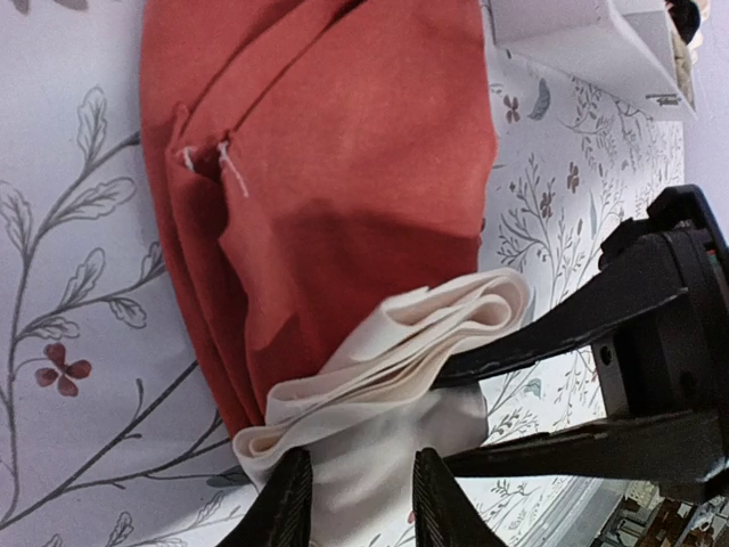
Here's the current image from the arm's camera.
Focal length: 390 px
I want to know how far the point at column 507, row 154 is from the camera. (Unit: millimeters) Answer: around 140 mm
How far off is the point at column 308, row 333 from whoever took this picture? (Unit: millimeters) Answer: around 91 mm
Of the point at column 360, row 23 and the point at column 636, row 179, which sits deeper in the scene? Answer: the point at column 636, row 179
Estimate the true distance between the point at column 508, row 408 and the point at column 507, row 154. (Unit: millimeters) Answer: around 119 mm
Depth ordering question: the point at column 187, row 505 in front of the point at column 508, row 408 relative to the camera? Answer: yep
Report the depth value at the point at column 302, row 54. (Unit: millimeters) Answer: around 79 mm
